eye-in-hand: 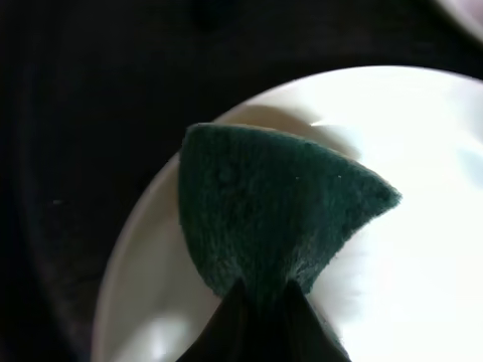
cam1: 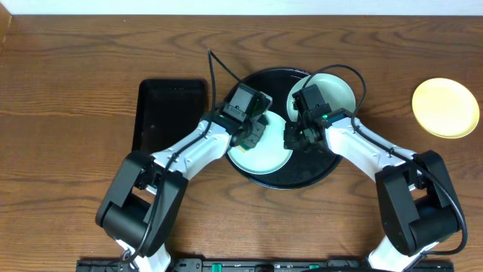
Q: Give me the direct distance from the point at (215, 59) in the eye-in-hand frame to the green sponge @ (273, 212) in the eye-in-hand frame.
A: Approx. 7.7 cm
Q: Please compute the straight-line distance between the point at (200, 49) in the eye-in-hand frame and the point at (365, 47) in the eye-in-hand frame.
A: Approx. 6.7 cm
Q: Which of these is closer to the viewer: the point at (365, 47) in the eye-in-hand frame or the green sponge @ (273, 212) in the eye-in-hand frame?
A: The green sponge @ (273, 212) in the eye-in-hand frame
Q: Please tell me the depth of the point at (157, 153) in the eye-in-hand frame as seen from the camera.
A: Approx. 13.2 cm
